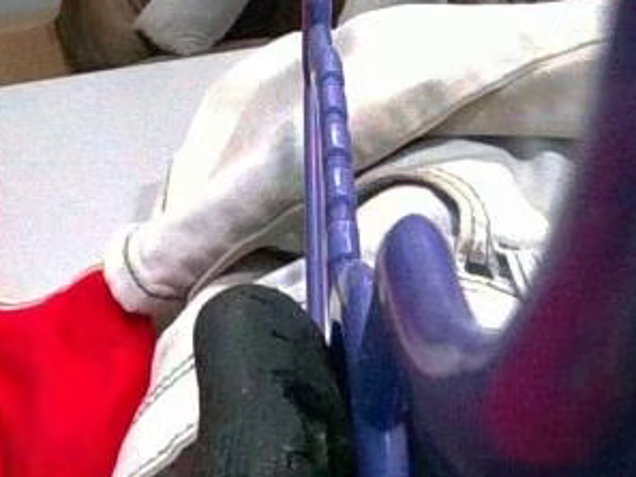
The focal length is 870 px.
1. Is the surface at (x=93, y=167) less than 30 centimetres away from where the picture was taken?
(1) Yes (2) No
2
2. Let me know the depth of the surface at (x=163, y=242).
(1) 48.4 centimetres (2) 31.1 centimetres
2
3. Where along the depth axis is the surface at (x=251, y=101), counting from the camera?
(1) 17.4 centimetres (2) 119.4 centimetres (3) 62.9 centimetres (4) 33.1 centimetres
4
